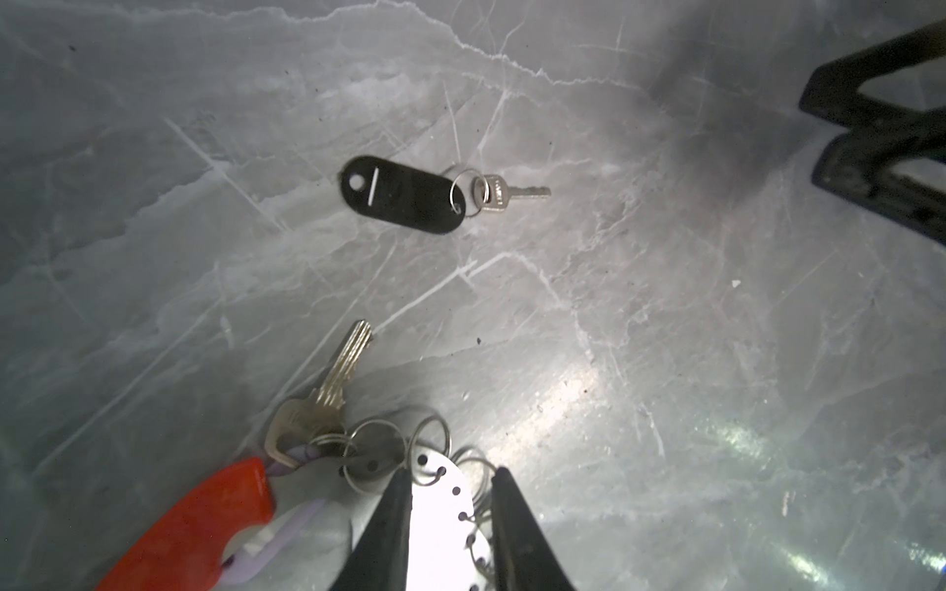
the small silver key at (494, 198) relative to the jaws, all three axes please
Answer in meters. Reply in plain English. Relative to the jaws and in their own frame, the small silver key at (494, 198) is 0.019 m right, 0.061 m up and 0.080 m forward.
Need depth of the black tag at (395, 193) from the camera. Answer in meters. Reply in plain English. The distance between the camera and the black tag at (395, 193) comes out to 0.129 m.
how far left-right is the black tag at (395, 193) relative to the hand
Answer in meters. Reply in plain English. Lining my fingers up with the black tag at (395, 193) takes a sideways move of 0.021 m left.
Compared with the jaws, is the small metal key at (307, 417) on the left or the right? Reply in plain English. The lateral correction needed for the small metal key at (307, 417) is to the left.
